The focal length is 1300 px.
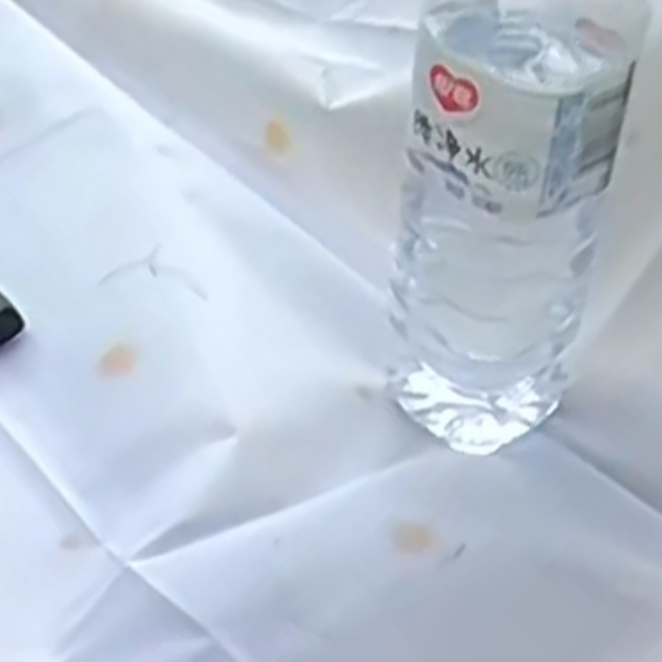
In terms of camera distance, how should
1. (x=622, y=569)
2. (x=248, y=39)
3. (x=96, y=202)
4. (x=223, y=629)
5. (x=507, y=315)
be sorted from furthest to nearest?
(x=248, y=39) → (x=96, y=202) → (x=507, y=315) → (x=622, y=569) → (x=223, y=629)

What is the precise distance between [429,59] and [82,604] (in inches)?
7.57

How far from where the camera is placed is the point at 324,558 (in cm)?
39.0

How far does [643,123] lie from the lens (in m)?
0.505

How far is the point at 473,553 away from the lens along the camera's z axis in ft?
1.310

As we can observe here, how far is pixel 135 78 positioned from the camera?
0.629m

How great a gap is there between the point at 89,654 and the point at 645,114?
0.959 ft

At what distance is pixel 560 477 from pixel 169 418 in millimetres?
136

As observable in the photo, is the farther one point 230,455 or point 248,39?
point 248,39

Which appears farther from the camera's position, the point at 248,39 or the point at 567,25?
the point at 248,39

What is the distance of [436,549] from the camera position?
39.9 centimetres

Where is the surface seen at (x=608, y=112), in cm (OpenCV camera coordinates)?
(8.3, -6.6, 38.6)

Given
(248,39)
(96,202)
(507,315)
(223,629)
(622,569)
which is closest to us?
(223,629)

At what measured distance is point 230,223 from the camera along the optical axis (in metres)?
0.518

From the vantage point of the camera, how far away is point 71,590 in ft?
1.294

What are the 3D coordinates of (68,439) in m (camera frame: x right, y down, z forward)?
(-0.090, 0.037, 0.450)

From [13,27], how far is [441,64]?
0.318 meters

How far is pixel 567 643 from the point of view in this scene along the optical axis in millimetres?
372

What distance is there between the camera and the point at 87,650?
1.229ft

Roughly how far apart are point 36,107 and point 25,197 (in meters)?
0.061

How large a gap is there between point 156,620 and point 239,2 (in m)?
0.395

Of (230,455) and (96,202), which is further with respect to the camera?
(96,202)

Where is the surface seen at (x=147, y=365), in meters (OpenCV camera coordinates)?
(-0.065, 0.012, 0.467)
